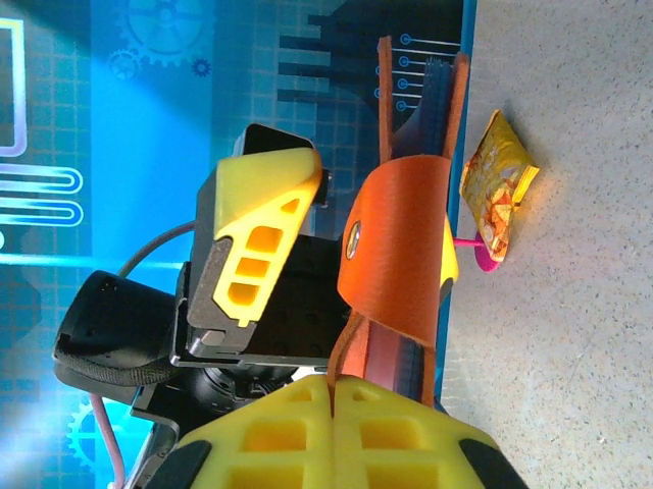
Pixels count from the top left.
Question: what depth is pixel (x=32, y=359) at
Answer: 67.3 cm

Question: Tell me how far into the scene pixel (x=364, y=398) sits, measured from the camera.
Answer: 7.9 cm

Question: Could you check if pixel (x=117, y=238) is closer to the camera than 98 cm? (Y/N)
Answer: Y

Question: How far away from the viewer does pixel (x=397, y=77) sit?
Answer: 67.5 cm

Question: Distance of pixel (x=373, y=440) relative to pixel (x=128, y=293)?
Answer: 19.7 cm

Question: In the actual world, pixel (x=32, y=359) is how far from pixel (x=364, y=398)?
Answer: 80.0 cm

